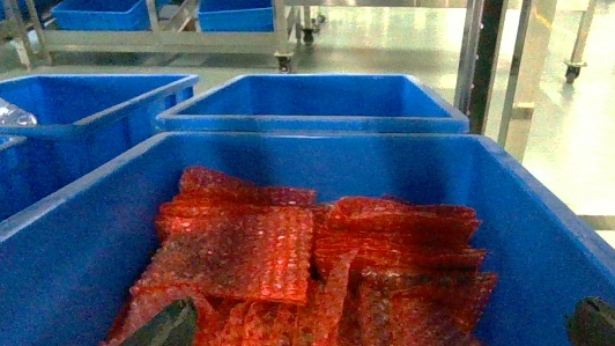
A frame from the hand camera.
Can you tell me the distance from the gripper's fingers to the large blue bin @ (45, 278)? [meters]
About 0.267 meters straight-line.
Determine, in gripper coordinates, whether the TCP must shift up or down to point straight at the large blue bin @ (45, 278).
Go down.
